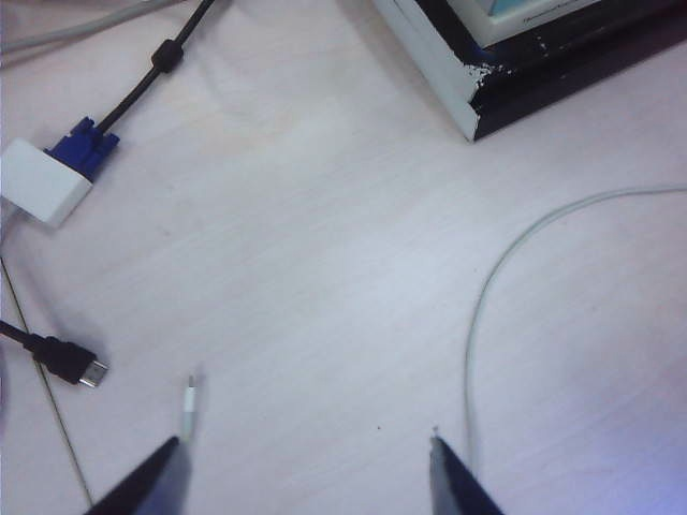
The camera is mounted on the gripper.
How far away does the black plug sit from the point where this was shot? About 28.7 centimetres.
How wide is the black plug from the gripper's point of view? About 1.9 centimetres.
